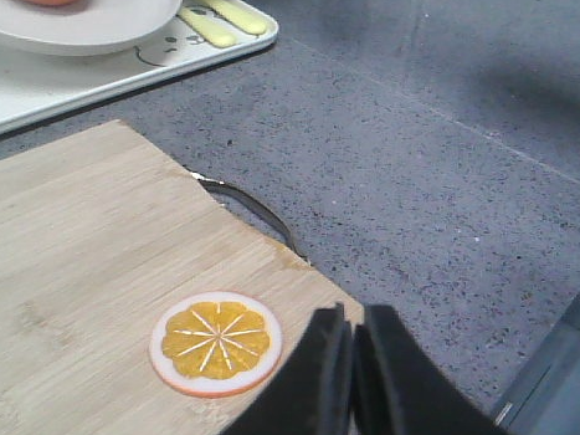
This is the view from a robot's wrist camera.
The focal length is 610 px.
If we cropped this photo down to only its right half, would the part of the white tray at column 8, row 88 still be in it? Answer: no
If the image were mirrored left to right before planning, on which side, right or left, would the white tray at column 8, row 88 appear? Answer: right
